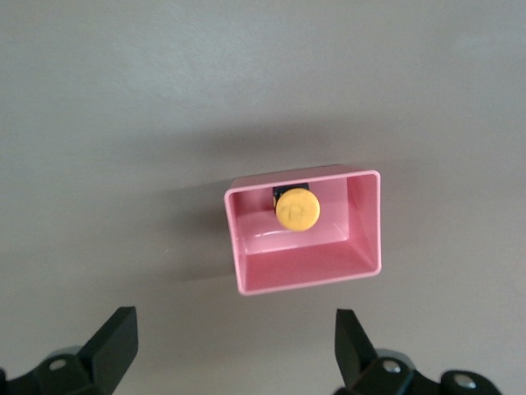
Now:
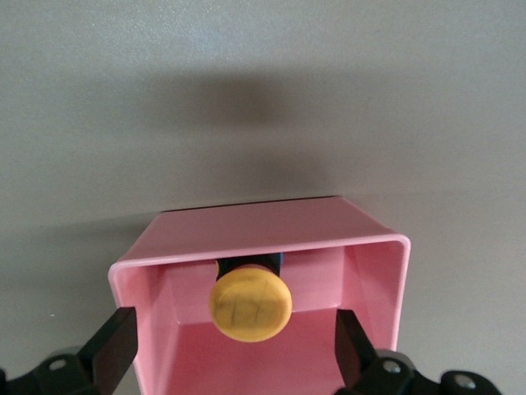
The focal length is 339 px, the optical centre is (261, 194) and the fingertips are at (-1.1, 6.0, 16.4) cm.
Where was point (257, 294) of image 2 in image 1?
[301, 200]
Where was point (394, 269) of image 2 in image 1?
[373, 190]
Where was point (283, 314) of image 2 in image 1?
[315, 212]
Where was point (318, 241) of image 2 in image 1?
[330, 175]
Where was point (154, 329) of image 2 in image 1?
[238, 238]
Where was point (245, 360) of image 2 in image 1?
[291, 266]
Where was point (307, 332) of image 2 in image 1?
[328, 252]
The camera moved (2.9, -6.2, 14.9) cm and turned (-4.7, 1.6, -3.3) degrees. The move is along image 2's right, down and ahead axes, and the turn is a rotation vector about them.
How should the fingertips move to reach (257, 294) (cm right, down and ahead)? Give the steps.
Match in image 1: (301, 200)
Lens distortion: small
Without the rotation = (301, 200) rotated by (4.7, -1.6, 3.3) degrees = (292, 174)
Disparity in y = 174 - 294 = -120 px
Pixels from centre = 174 - 194 = -20 px
Depth = (focal length × move down - pixels from centre × move ahead) / disparity = (339 × (-6.2) - (-20) × 14.9) / (-120) = (-2101.8 - (-298)) / (-120) = -1803.8 / (-120) = 15.0 cm
Right of the camera = (x - centre x) × depth / focal length = (257 - 261) × 15.0 / 339 = -0.2 cm
Down from the camera = (y - centre y) × depth / focal length = (294 - 194) × 15.0 / 339 = 4.4 cm
From the fingertips = (right, down, depth) - fingertips = (-0.2, 4.4, 15.0) - (-1.1, 6.0, 16.4) = (0.9, -1.6, -1.4) cm
If I closed now, would that point be between the fingertips? maybe
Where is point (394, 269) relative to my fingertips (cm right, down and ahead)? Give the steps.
Match in image 1: (373, 190)
Lens distortion: small
Without the rotation = (373, 190) rotated by (4.7, -1.6, 3.3) degrees = (364, 168)
Disparity in y = 168 - 269 = -101 px
Pixels from centre = 168 - 194 = -26 px
Depth = (focal length × move down - pixels from centre × move ahead) / disparity = (339 × (-6.2) - (-26) × 14.9) / (-101) = (-2101.8 - (-387.4)) / (-101) = -1714.4 / (-101) = 17.0 cm
Right of the camera = (x - centre x) × depth / focal length = (394 - 261) × 17.0 / 339 = 6.7 cm
Down from the camera = (y - centre y) × depth / focal length = (269 - 194) × 17.0 / 339 = 3.8 cm
From the fingertips = (right, down, depth) - fingertips = (6.7, 3.8, 17.0) - (-1.1, 6.0, 16.4) = (7.8, -2.2, 0.6) cm
If I closed now, would that point be between the fingertips? no
